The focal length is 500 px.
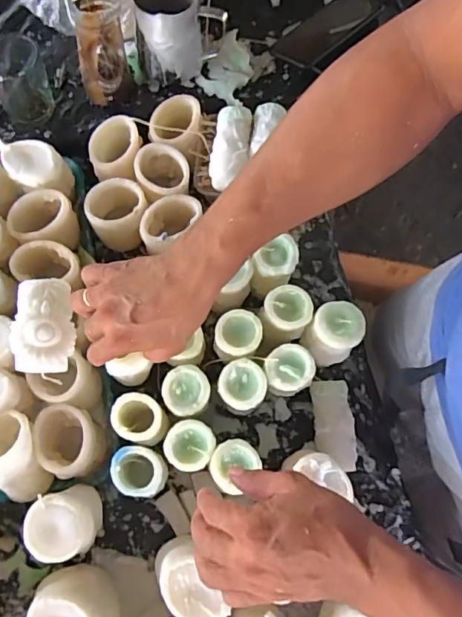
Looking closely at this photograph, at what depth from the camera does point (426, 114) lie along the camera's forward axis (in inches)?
15.14

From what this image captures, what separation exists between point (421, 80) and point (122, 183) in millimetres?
352

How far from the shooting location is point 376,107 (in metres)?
0.37

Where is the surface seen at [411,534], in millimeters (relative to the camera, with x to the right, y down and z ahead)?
(195, 249, 585)

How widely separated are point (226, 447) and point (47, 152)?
0.40 metres

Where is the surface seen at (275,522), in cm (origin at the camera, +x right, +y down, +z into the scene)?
(2.9, 15.1, 36.1)

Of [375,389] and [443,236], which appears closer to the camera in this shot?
[375,389]

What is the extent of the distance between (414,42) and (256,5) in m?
0.50

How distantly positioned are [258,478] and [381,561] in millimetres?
105

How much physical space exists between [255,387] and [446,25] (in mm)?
342

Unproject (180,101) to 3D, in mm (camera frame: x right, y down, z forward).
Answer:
(-67, -264, 631)

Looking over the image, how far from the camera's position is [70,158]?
67.1cm

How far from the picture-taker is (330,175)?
0.40 metres

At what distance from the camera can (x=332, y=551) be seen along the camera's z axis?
1.169 feet

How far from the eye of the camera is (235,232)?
1.316ft

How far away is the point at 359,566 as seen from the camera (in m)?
0.35

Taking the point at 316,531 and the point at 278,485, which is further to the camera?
the point at 278,485

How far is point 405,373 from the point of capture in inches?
20.10

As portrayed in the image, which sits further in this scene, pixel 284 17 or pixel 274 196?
pixel 284 17

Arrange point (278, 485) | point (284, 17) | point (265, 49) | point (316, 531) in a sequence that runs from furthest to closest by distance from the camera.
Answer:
point (284, 17), point (265, 49), point (278, 485), point (316, 531)

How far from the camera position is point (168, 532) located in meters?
0.58

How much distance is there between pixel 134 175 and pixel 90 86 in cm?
15.4

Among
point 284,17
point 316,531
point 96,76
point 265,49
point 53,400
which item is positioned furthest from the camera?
point 284,17
